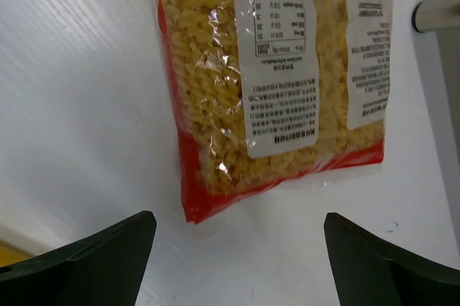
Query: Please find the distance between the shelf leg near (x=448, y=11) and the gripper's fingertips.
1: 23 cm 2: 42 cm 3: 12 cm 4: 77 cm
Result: 1: 23 cm
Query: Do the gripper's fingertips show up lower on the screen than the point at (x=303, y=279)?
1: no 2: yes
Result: 1: no
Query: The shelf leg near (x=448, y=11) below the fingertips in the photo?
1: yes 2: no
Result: 2: no
